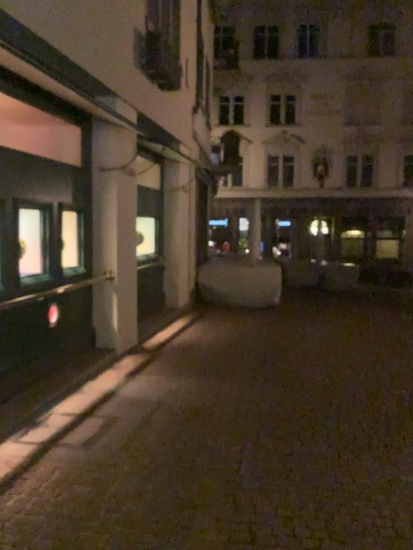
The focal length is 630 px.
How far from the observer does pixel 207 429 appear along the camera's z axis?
483cm

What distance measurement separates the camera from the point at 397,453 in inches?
180

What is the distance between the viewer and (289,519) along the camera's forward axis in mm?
3454

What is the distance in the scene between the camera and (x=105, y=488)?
12.2 feet

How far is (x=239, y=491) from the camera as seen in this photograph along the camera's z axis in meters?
3.80

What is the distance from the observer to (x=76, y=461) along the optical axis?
4059 millimetres

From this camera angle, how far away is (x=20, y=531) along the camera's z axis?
3.16m

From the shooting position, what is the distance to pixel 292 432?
4.88 m

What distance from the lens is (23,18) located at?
459cm
